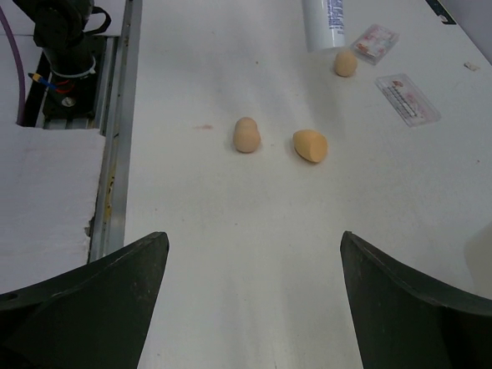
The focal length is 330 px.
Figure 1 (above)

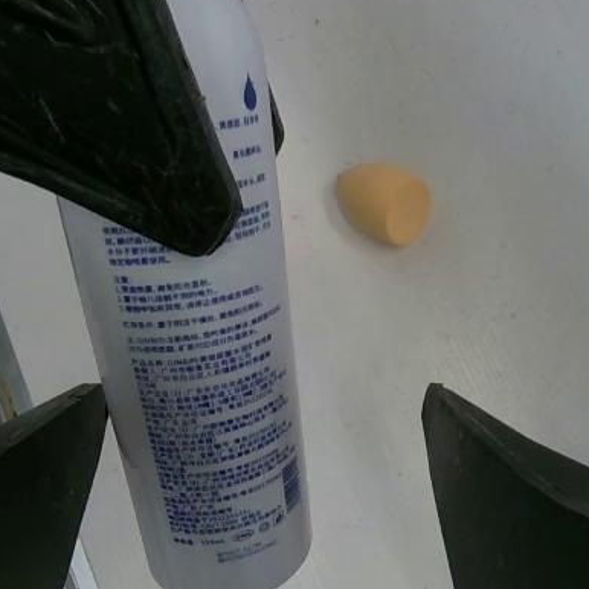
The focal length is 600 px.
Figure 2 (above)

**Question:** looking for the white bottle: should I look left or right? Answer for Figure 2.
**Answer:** left

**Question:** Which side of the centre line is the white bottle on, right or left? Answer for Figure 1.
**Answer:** right

